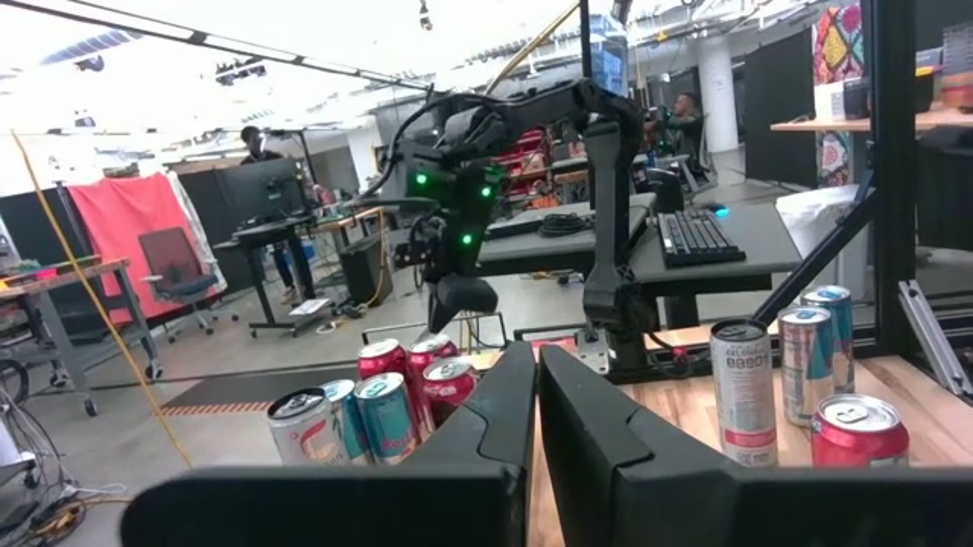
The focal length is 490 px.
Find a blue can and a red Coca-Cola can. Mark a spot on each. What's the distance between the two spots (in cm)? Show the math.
Blue can: pixel (380, 392), depth ≈ 49.5 cm
Red Coca-Cola can: pixel (859, 435), depth ≈ 37.8 cm
Difference across the image ≈ 39.7 cm
Depth difference = 49.5 − 37.8 = 11.7 cm
Straight-line distance = √(difference across the image² + depth difference²) = √(39.7² + 11.7²) = 41.4 cm
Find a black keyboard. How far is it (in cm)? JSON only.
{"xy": [697, 243], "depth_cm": 107.5}
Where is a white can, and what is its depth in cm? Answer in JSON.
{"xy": [738, 335], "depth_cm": 50.8}
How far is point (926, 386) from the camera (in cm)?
60.1
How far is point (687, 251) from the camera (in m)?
1.038
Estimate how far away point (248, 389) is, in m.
3.273
